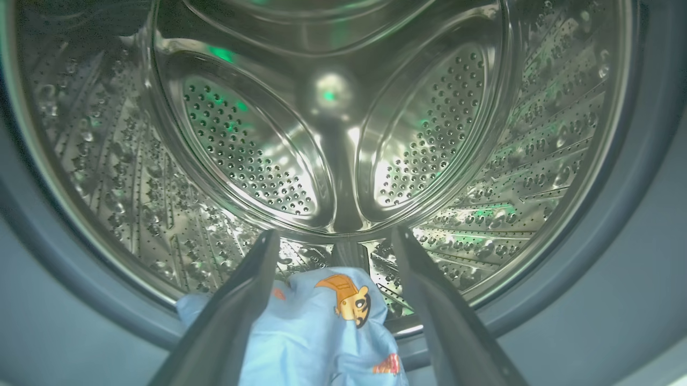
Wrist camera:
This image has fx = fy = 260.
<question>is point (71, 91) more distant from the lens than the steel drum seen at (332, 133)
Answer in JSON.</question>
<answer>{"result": false}</answer>
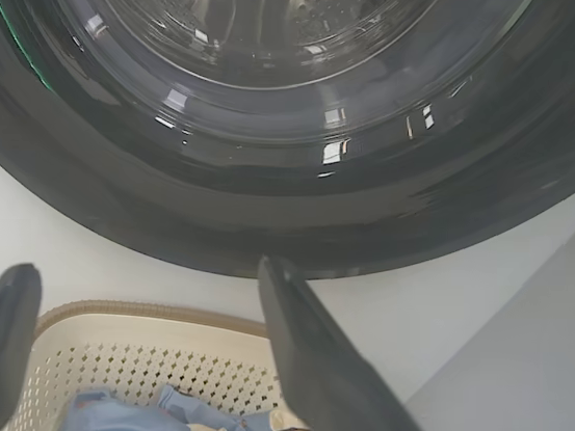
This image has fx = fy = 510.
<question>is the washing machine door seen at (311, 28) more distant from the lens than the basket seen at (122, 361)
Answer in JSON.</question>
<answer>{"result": false}</answer>
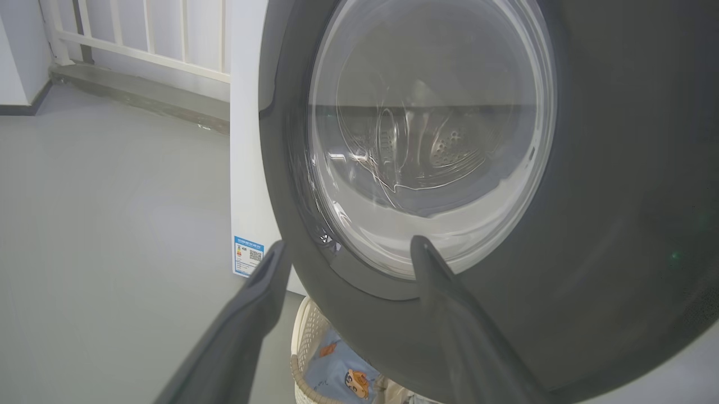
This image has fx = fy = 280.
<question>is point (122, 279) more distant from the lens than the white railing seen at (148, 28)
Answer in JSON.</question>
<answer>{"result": false}</answer>
